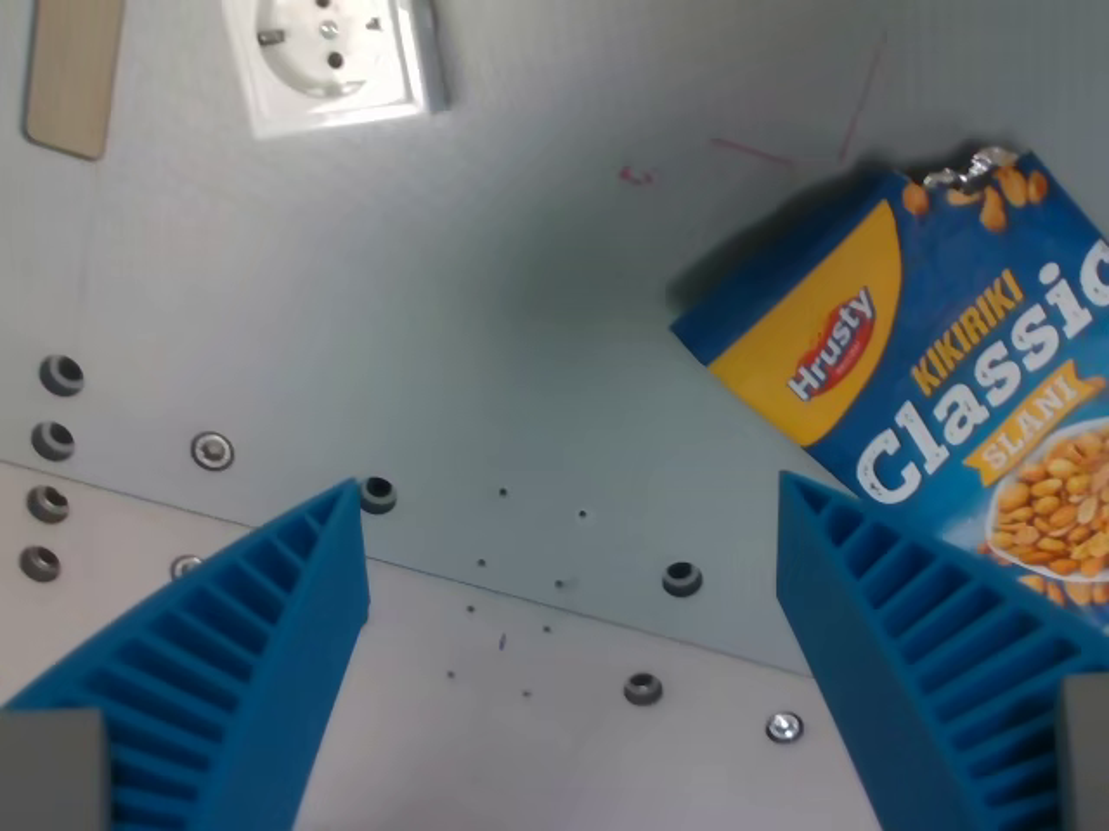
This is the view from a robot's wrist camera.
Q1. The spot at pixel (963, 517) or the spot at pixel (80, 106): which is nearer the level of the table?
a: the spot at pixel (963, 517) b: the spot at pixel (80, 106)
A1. b

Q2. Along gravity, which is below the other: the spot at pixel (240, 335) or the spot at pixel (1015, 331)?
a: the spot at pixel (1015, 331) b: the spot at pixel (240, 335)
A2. b

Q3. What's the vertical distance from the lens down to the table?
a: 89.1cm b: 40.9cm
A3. b

